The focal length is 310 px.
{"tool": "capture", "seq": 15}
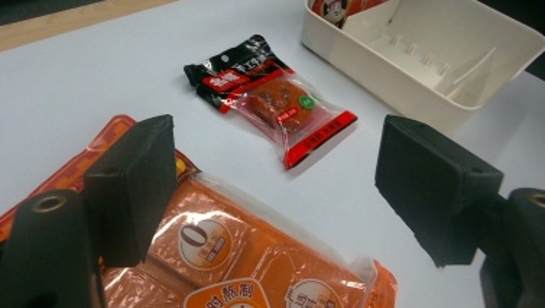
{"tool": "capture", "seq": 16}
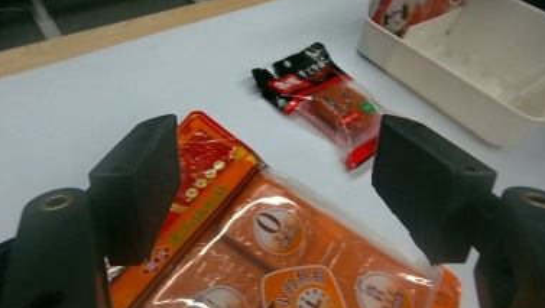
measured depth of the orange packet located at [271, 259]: 21.1 cm.
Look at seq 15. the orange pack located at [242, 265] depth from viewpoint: 20.4 cm.
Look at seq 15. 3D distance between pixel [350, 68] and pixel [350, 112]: 6.2 cm.
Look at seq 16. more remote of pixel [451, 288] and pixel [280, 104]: Pixel [280, 104].
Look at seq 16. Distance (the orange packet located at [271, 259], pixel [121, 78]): 24.4 cm.
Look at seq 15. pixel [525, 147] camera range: 36.9 cm.
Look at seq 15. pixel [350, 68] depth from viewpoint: 36.9 cm.
